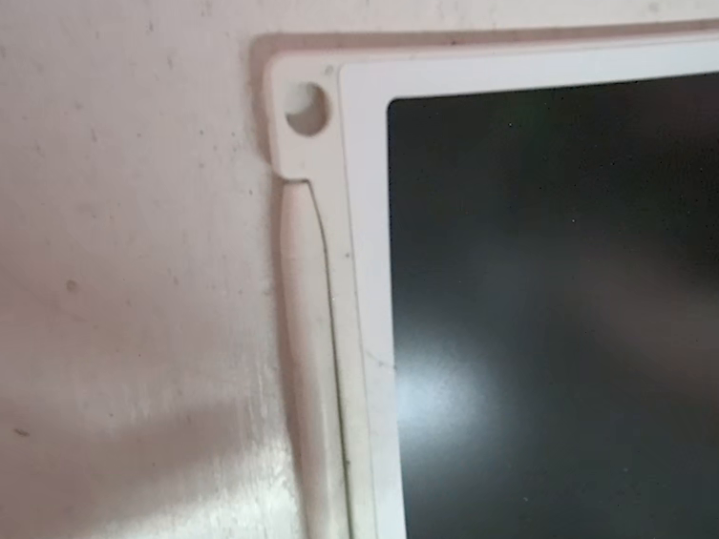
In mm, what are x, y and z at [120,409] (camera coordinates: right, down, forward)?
(-43, 23, 110)

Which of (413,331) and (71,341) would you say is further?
(413,331)

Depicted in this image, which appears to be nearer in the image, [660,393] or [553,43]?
[553,43]

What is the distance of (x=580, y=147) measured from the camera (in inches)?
5.36

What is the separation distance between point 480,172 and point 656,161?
0.044 meters

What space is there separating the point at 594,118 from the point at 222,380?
0.090m

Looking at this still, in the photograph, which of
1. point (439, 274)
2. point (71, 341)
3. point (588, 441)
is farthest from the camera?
point (588, 441)

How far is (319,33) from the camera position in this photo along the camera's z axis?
0.112m

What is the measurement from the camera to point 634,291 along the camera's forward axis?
150 millimetres

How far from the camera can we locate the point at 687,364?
6.34 inches

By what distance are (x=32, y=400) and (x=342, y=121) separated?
0.228 feet

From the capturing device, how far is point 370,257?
4.78 inches

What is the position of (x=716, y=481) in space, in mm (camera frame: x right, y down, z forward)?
(91, 51, 174)

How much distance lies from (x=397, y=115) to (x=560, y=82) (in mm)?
36

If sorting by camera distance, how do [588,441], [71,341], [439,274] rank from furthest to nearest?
[588,441] > [439,274] > [71,341]

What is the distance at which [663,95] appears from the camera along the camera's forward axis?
142 mm

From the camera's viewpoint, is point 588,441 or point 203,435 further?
point 588,441

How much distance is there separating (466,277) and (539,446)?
0.044 meters

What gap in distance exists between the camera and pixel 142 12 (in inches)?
3.91

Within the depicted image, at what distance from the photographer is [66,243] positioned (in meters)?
0.101

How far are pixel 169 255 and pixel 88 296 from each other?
0.015m

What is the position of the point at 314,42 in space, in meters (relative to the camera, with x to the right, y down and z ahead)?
(-0.008, -0.037, 0.112)

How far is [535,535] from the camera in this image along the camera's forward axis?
0.501ft
